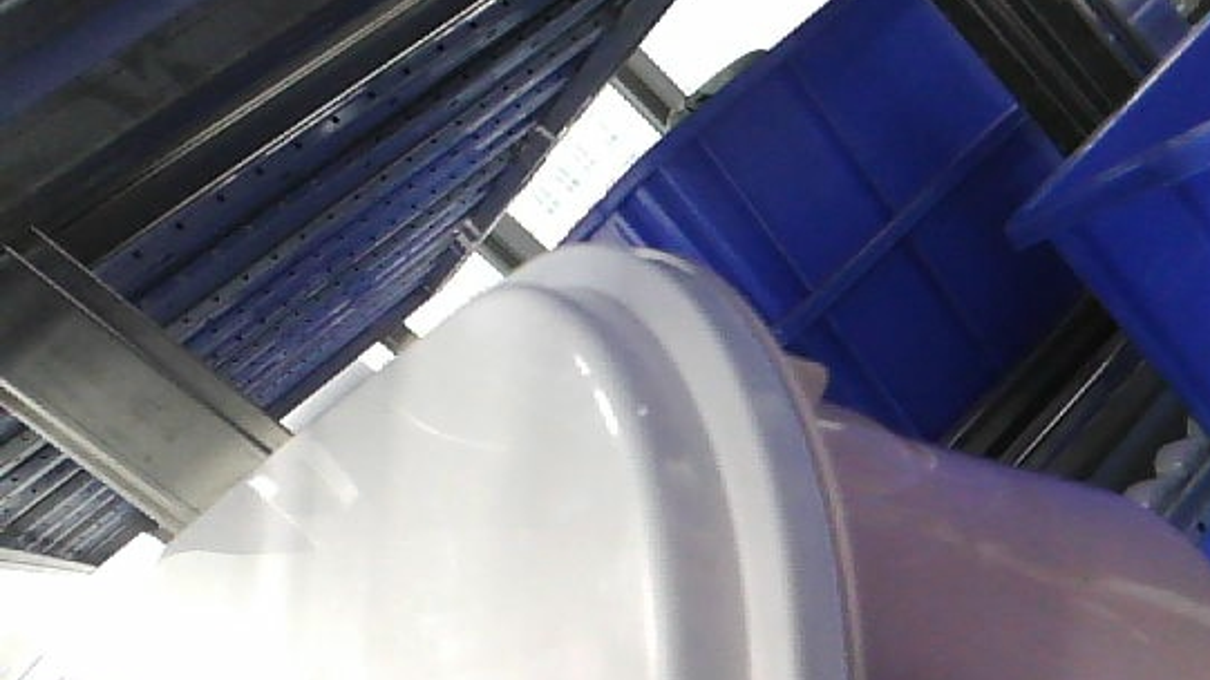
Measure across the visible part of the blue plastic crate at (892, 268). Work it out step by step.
Physical size ~ 29.9 cm
Endpoints: (722, 91), (996, 377)
Size in the image = sqrt((996 - 722)**2 + (377 - 91)**2) = 396 px
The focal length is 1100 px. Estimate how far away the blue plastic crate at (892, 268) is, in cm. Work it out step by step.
Depth = focal length * physical size / size in the image = 1100 * 29.9 / 396 = 83.1 cm
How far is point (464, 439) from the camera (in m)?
0.14
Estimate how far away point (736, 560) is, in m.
0.11
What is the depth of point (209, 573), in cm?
23.6
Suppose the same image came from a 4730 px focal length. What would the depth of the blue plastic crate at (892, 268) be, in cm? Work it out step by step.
Depth = focal length * physical size / size in the image = 4730 * 29.9 / 396 = 357.1 cm
